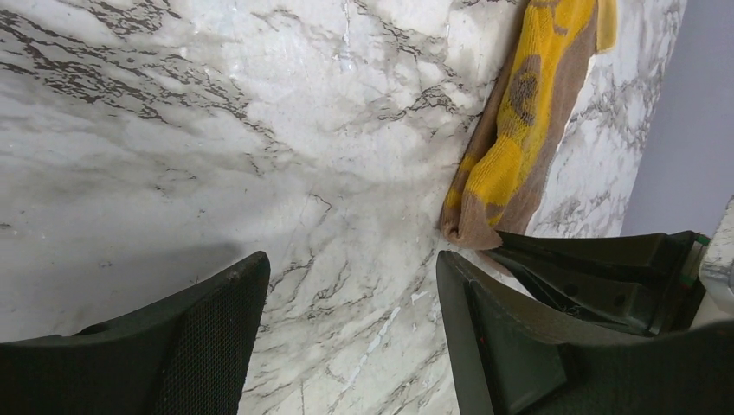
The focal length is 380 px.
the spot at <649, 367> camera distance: 0.043 meters
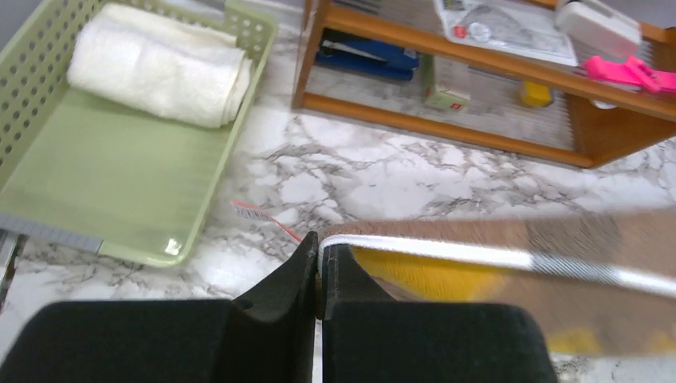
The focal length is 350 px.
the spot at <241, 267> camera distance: 0.378 meters
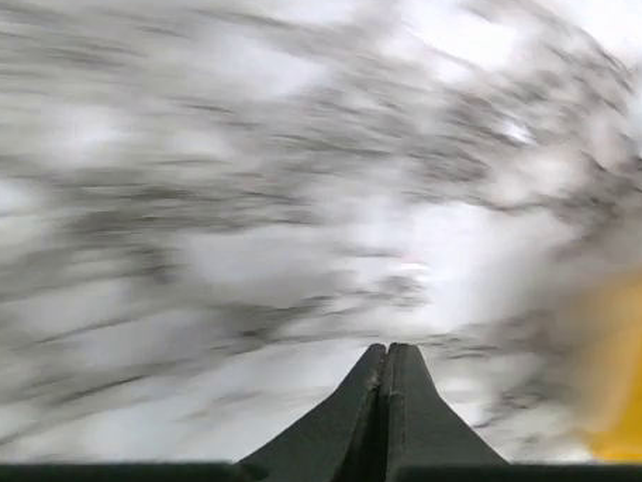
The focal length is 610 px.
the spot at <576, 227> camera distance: 0.192 meters
